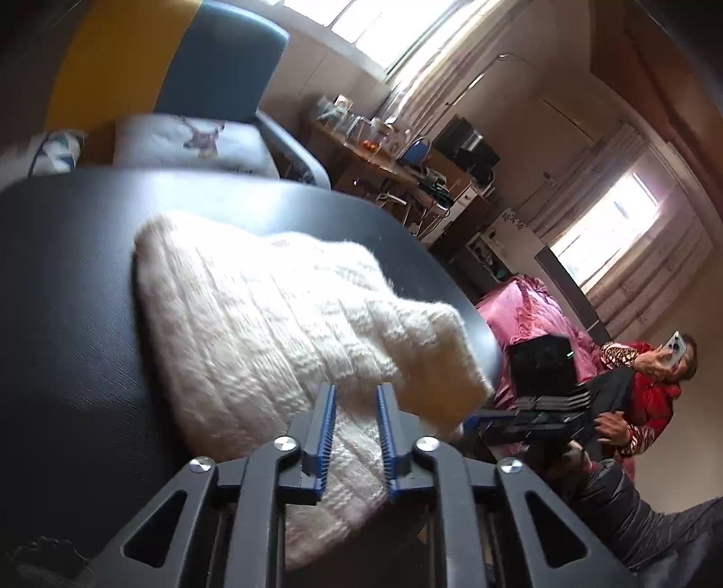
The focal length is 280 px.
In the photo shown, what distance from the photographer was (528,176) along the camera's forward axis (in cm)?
224.6

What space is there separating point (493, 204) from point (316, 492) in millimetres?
3112

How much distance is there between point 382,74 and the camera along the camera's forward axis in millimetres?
1194

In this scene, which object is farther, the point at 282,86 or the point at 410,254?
the point at 282,86

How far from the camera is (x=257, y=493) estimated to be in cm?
5.7

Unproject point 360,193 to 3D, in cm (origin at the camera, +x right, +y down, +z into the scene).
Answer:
(2.3, -57.8, 127.8)

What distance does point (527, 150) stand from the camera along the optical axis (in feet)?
6.95

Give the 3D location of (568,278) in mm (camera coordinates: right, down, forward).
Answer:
(2194, -347, 2248)

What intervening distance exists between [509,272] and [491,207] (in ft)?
2.38

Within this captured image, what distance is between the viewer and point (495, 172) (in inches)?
94.32

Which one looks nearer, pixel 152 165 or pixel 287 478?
pixel 287 478

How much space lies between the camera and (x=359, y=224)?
0.56m

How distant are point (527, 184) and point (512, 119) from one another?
741mm

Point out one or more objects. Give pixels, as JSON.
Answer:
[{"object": "sweater", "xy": [280, 326]}, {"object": "black bench", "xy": [68, 317]}]

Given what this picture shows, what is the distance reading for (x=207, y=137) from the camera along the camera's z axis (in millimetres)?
572

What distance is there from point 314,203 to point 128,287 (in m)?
0.39

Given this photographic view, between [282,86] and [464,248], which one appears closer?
[282,86]

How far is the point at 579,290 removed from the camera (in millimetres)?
2190
